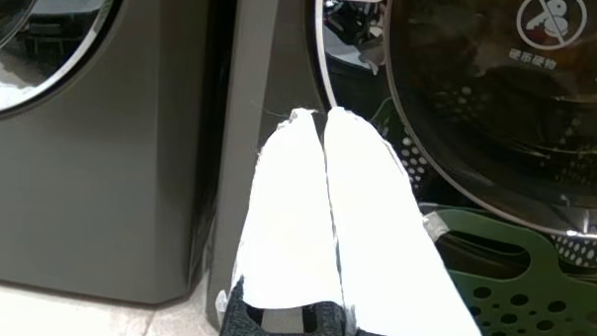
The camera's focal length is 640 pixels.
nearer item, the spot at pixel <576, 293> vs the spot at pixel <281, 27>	spot at pixel <281, 27>
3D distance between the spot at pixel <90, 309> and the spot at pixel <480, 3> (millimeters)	665
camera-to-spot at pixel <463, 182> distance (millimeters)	618
